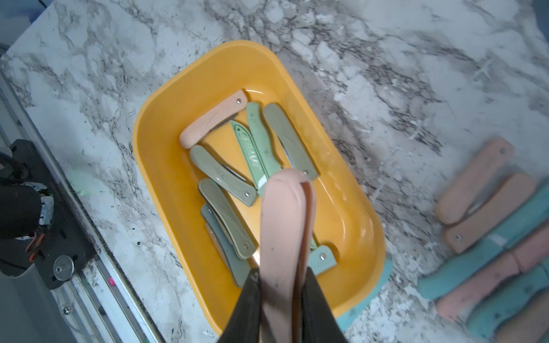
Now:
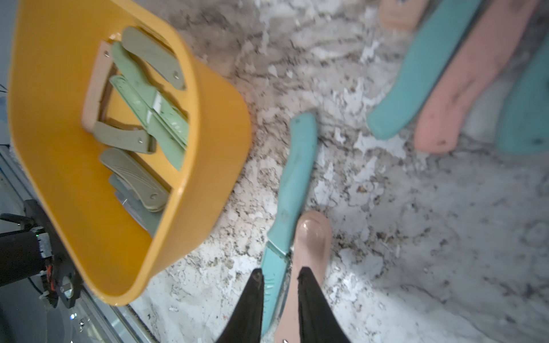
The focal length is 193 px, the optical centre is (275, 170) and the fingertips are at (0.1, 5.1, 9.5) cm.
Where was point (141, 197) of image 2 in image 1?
[236, 244]
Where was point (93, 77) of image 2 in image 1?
[214, 109]
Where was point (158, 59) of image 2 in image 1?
[292, 147]
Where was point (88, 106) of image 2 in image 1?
[195, 127]
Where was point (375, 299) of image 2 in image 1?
out of view
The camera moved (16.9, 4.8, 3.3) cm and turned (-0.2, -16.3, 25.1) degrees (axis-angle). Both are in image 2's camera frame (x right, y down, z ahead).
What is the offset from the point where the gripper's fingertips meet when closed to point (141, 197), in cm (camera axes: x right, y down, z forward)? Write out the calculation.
Match in image 1: (236, 244)
Lens distortion: small
Without the rotation = (236, 244) rotated by (0.2, 16.3, -25.1) degrees = (325, 241)
Parallax in x = 325 - 141 = 184 px
Pixels from centre = 325 - 275 = 50 px
Depth = (focal length · move right - pixels from centre · move ahead) / parallax = (193 · 16.9 - 50 · 3.3) / 184 = (3261.7 - 165) / 184 = 3096.7 / 184 = 16.8 cm
Right of the camera ≈ -11.7 cm
Down from the camera ≈ 2.2 cm
From the fingertips = (right, down, depth) - fingertips = (-11.7, 2.2, 16.8) - (0.1, 5.1, 9.5) = (-11.8, -2.9, 7.3) cm
Between the fingers? no
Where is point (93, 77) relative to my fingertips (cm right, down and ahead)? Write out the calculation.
Match in image 1: (214, 109)
Lens distortion: small
Without the rotation = (214, 109) rotated by (0.2, 16.3, -25.1) degrees = (250, 130)
Parallax in x = 250 - 93 = 157 px
Pixels from centre = 250 - 275 = -25 px
Depth = (focal length · move right - pixels from centre · move ahead) / parallax = (193 · 16.9 - (-25) · 3.3) / 157 = (3261.7 - (-82.5)) / 157 = 3344.2 / 157 = 21.3 cm
Right of the camera ≈ -20.2 cm
Down from the camera ≈ -9.6 cm
From the fingertips = (right, down, depth) - fingertips = (-20.2, -9.6, 21.3) - (0.1, 5.1, 9.5) = (-20.3, -14.7, 11.8) cm
Between the fingers? no
